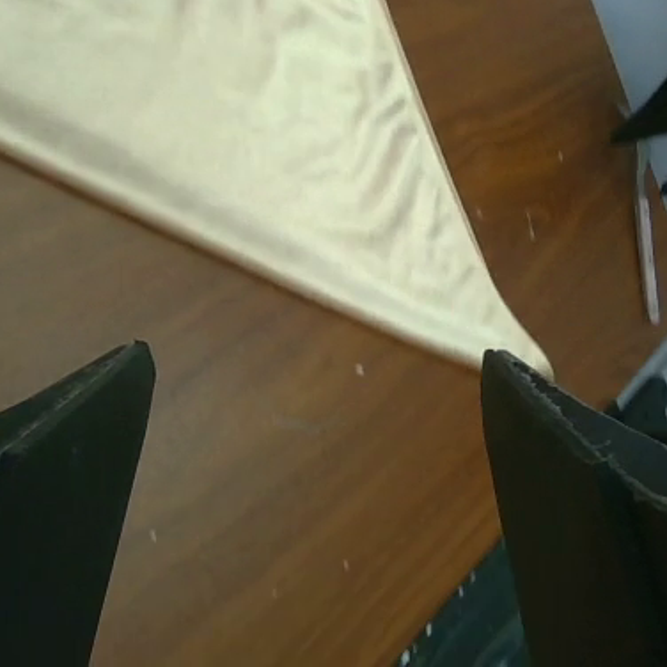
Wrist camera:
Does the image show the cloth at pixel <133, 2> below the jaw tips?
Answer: No
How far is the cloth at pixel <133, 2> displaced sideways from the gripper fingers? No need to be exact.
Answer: Left: 11 cm
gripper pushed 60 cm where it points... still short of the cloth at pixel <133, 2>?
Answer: No
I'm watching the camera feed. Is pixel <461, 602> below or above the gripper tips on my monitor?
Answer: Below
